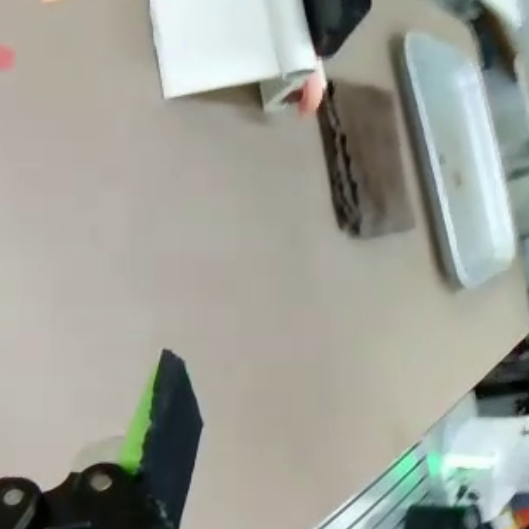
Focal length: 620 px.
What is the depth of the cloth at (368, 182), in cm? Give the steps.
Physical size ≈ 16.6 cm
Opposite edges: (352, 85), (377, 235)
Apparent size = √((377 − 352)² + (235 − 85)²) = 152 px
Depth = focal length × physical size ÷ apparent size = 620 × 16.6 ÷ 152 = 67.7 cm
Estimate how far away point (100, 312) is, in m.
0.342
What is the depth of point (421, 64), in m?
0.916
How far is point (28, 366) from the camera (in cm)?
29.0
